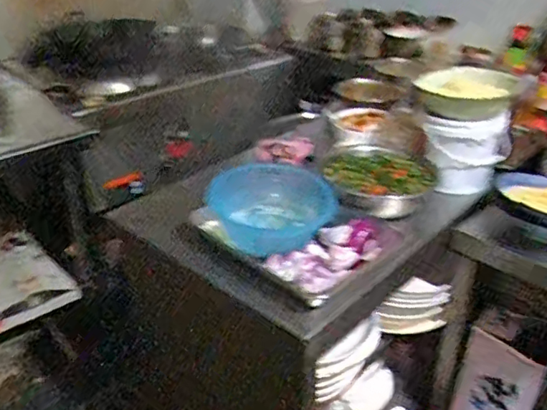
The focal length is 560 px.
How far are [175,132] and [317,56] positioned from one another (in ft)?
2.160

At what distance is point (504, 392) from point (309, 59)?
1.433 meters

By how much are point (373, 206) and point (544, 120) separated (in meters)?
0.611

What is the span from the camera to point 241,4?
253.9cm

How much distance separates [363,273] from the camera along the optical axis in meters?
1.027

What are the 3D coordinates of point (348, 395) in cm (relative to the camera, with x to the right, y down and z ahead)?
(19.5, 49.3, 144.9)

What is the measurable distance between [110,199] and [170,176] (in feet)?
0.804

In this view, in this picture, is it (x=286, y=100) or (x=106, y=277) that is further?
(x=286, y=100)

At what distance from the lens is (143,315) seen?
205.2cm

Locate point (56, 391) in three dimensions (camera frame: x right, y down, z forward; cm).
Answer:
(-75.2, 64.7, 193.6)

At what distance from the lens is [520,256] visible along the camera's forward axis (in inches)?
46.34

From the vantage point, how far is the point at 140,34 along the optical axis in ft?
7.909

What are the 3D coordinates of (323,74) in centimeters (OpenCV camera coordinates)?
(19.8, -51.5, 220.1)

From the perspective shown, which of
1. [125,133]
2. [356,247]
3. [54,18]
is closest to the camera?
[356,247]

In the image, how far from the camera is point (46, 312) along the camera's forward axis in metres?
1.920

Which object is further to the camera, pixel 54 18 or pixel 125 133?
pixel 54 18

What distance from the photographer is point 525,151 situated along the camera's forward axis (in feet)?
4.273

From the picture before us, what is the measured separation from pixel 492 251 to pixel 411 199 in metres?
0.210

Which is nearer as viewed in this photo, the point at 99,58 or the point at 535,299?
the point at 535,299

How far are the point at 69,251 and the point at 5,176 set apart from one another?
360 mm

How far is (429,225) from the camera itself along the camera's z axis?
1.249 m

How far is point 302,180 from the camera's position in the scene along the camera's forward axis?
1213mm

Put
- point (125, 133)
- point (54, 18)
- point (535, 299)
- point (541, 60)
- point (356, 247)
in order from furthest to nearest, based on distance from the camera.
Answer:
point (54, 18) > point (125, 133) > point (541, 60) > point (535, 299) > point (356, 247)
